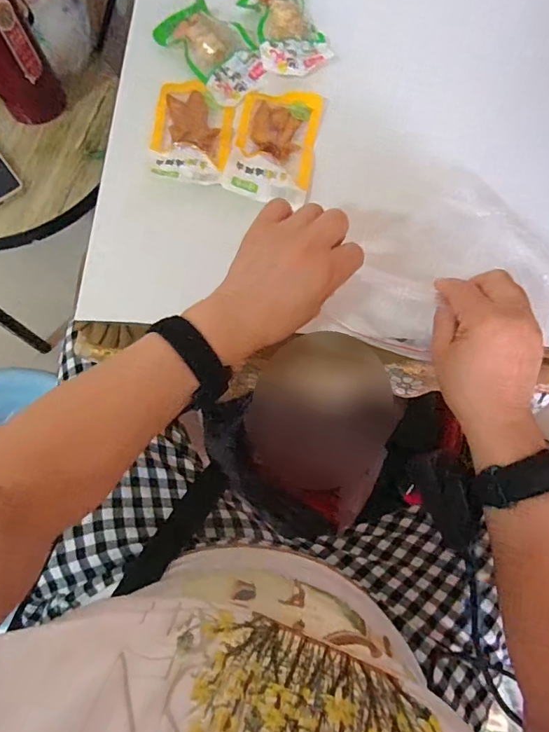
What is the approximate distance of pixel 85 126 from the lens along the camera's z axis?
2.038 feet

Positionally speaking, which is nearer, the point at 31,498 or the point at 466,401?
the point at 31,498

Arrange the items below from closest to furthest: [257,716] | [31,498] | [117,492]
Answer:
1. [257,716]
2. [31,498]
3. [117,492]

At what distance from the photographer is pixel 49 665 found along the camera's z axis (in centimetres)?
20.1

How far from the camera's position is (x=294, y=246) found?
0.327 meters

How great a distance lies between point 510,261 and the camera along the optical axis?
0.437 meters

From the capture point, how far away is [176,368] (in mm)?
307

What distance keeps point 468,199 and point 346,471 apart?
405 millimetres

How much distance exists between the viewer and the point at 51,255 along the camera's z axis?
0.727 meters

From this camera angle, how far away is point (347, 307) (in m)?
0.418

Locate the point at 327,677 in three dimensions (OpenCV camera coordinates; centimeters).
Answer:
(2.6, 15.6, 23.7)

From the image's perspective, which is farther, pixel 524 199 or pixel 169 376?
pixel 524 199

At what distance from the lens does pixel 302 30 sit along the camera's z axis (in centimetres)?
50.4

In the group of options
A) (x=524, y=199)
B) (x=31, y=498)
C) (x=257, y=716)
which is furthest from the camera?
(x=524, y=199)

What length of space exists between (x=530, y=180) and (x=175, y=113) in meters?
0.429

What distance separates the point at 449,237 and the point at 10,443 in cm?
39.6

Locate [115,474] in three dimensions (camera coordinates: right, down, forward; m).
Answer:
(-0.104, 0.071, 0.305)

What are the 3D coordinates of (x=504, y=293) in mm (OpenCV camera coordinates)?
(169, -54, 341)

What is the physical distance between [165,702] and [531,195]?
622mm

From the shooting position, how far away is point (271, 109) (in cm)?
47.7

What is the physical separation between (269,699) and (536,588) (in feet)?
0.611

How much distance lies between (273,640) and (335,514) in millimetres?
454

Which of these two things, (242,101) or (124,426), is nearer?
(124,426)
